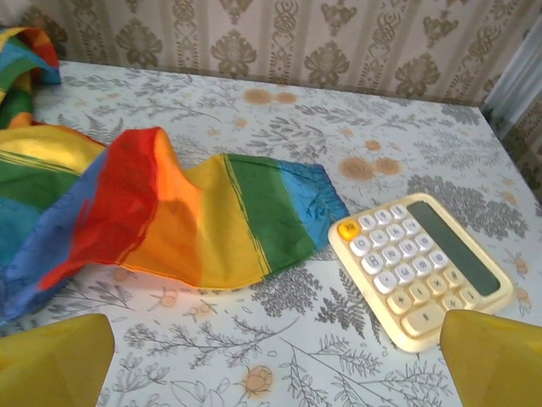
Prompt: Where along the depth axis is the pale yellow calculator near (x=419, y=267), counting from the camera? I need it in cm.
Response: about 27.8 centimeters

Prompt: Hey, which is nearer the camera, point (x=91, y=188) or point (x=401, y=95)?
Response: point (x=91, y=188)

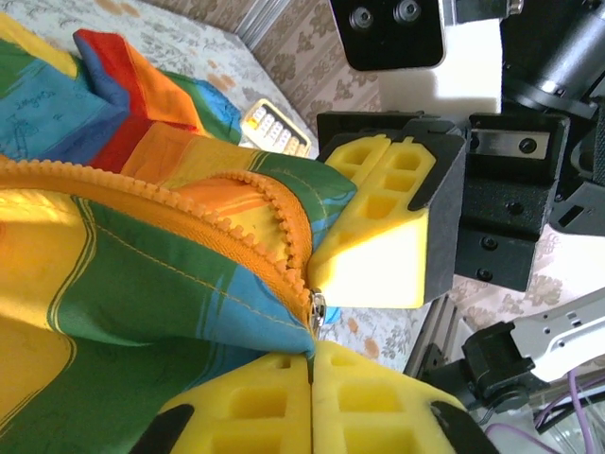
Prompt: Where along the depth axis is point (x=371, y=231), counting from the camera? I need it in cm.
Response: about 10.6 centimeters

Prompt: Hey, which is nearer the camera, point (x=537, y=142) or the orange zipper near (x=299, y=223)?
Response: the orange zipper near (x=299, y=223)

